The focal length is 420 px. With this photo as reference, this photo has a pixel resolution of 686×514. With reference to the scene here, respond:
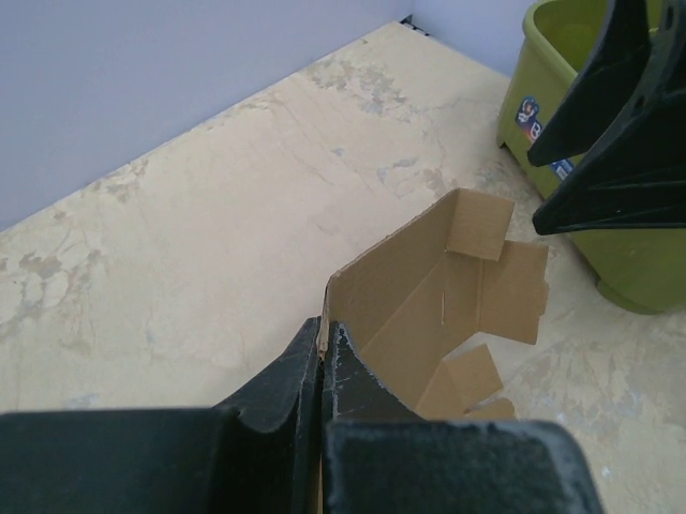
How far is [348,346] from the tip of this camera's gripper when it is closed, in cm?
3.3

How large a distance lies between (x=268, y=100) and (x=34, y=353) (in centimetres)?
44.4

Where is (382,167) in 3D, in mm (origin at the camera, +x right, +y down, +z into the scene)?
(43, -125, 563)

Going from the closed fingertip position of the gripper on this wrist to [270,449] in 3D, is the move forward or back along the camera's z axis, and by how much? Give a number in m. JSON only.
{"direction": "back", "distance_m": 0.105}

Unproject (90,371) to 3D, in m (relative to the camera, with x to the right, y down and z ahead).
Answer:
(-0.247, 0.105, 0.394)

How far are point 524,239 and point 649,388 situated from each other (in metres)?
0.200

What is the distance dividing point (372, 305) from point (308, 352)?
79 millimetres

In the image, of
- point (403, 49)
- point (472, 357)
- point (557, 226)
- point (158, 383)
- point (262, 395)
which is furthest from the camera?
point (403, 49)

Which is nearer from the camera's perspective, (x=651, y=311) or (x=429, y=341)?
(x=429, y=341)

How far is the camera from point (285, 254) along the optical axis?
0.478 m

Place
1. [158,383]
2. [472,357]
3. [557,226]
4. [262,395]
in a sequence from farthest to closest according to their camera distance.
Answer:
[158,383]
[472,357]
[557,226]
[262,395]

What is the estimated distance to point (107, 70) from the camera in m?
0.461

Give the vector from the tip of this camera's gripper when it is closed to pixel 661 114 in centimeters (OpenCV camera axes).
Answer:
(13.8, -8.5, 2.4)

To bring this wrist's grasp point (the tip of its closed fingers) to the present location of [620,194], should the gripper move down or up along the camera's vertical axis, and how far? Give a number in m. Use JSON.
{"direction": "up", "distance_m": 0.057}

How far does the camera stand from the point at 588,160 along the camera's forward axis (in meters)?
0.199

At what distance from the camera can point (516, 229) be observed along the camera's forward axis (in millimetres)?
517

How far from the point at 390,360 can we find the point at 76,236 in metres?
0.429

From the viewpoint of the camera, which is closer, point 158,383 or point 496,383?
point 496,383

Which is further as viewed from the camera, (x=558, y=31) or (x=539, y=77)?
(x=558, y=31)

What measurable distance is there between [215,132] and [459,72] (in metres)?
0.412

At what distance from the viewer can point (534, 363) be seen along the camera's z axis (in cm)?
42.2

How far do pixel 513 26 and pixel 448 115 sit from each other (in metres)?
0.228

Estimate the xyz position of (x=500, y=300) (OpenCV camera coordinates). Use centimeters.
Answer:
(12.4, 3.3, 34.5)

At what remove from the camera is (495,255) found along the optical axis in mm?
292

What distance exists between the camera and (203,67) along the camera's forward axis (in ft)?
1.799

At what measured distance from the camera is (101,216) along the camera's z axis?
494mm

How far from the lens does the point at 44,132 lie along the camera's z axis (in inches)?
17.78
